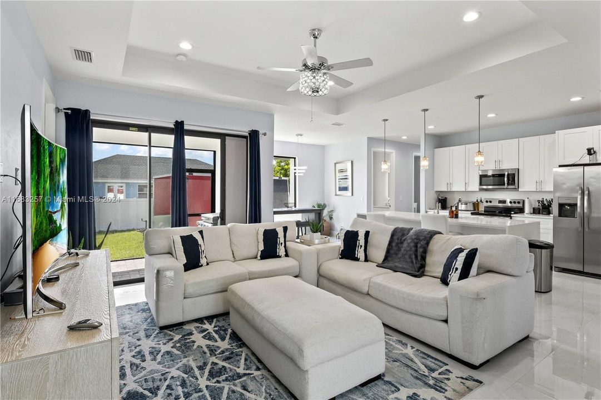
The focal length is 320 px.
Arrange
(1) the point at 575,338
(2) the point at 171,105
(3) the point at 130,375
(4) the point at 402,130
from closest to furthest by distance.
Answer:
(3) the point at 130,375 → (1) the point at 575,338 → (2) the point at 171,105 → (4) the point at 402,130

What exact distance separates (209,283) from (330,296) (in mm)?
1327

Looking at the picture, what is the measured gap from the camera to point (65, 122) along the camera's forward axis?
3.75 m

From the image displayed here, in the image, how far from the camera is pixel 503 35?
125 inches

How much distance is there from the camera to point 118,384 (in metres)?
1.18

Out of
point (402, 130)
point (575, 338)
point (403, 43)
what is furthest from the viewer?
point (402, 130)

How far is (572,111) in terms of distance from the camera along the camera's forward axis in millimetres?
5223

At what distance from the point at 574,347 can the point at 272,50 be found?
13.0ft

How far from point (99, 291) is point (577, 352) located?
11.2 feet

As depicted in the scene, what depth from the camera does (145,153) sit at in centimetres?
447

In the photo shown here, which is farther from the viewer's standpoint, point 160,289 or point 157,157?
point 157,157

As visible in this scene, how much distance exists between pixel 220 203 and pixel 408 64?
3382 millimetres

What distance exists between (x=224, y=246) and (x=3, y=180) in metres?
2.30

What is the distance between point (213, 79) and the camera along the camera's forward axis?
4176mm

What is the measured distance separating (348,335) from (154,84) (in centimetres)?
363

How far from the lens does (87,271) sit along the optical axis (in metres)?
2.13

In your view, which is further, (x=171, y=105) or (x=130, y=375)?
(x=171, y=105)

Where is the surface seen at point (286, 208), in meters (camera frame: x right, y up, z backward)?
(-0.36, -0.22, -8.12)

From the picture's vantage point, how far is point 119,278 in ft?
14.0

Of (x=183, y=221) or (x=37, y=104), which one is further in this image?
(x=183, y=221)

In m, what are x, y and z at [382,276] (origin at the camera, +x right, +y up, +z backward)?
(0.78, -0.73, -3.03)

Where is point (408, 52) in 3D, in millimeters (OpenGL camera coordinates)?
(1222, 1673, -3576)

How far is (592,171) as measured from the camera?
4.70m
